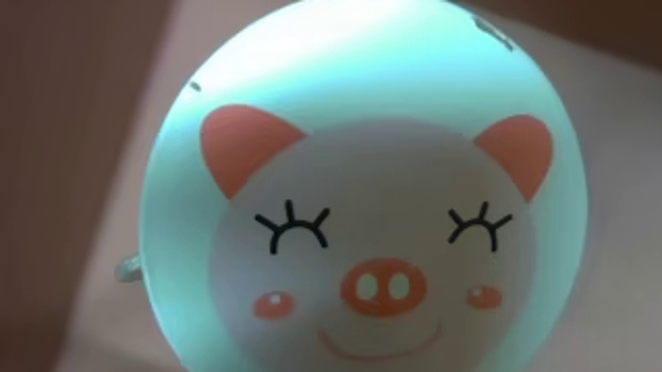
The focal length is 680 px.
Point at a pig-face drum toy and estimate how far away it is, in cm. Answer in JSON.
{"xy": [364, 210], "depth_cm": 7.0}
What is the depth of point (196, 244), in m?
0.070
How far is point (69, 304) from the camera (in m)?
0.201
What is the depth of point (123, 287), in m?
0.202
